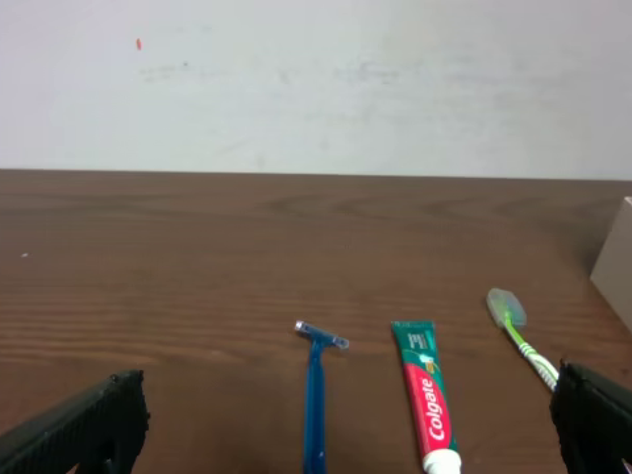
Which sits closer to the camera, the point at [62, 58] or the point at [233, 315], in this frame?

the point at [233, 315]

Of the point at [70, 415] and the point at [474, 237], which sits deeper in the scene?

the point at [474, 237]

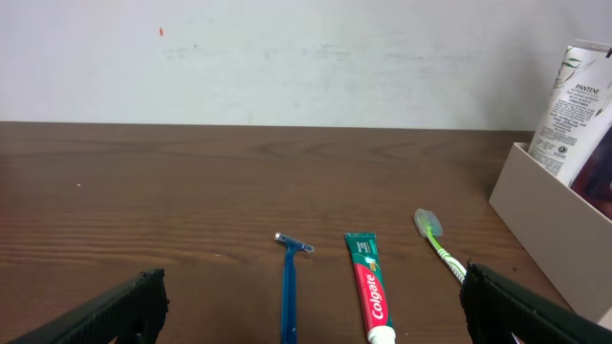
Which sits closer to the camera, the point at [166, 287] or the point at [466, 72], in this frame?

the point at [166, 287]

Of the point at [535, 39] and the point at [263, 289], which sits deeper in the scene?

the point at [535, 39]

